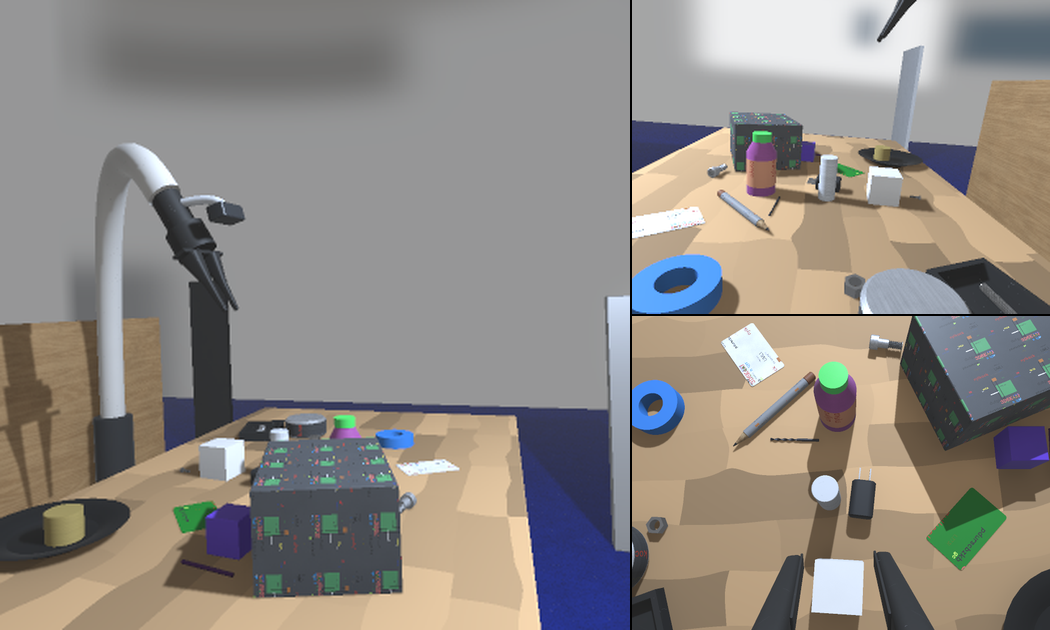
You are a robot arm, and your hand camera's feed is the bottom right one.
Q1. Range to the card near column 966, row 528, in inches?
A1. 15.1

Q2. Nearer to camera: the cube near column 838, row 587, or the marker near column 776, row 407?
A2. cube

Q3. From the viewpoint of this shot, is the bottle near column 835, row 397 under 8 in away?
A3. no

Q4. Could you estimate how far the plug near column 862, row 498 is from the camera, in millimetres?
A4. 372

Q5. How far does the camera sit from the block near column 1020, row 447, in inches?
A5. 14.3

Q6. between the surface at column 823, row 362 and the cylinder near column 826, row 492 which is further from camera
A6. surface at column 823, row 362

